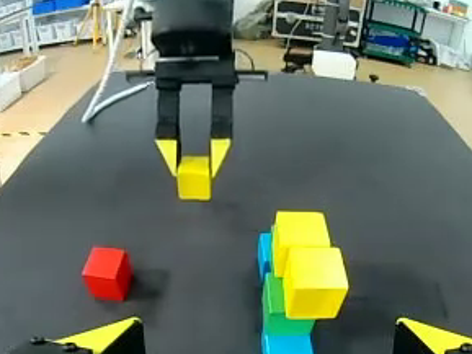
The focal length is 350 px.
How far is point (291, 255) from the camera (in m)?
0.191
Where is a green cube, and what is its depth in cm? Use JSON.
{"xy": [276, 325], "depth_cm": 20.4}
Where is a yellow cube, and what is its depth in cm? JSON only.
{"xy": [316, 273], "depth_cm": 18.1}
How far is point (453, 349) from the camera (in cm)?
7.0
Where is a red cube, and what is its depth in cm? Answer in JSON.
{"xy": [110, 271], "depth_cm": 23.5}
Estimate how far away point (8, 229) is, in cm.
28.4
